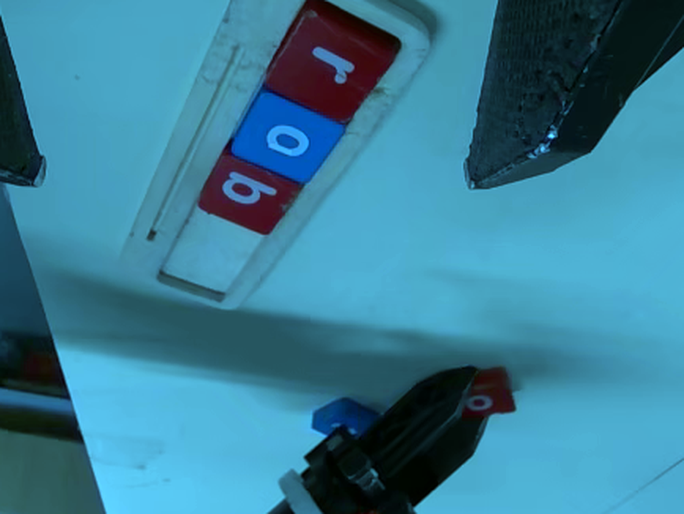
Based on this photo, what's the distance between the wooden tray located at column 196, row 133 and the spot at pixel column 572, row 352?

Straight line: 9 inches.

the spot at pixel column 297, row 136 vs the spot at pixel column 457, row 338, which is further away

It would be the spot at pixel column 457, row 338.

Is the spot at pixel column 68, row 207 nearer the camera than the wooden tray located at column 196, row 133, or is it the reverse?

Going with the wooden tray located at column 196, row 133.

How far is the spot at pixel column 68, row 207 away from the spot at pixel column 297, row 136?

Around 5 inches.

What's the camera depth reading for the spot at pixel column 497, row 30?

Looks like 3 inches.

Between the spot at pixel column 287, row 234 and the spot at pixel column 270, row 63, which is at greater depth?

The spot at pixel column 287, row 234 is further away.

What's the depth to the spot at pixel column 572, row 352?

Somewhere near 13 inches.

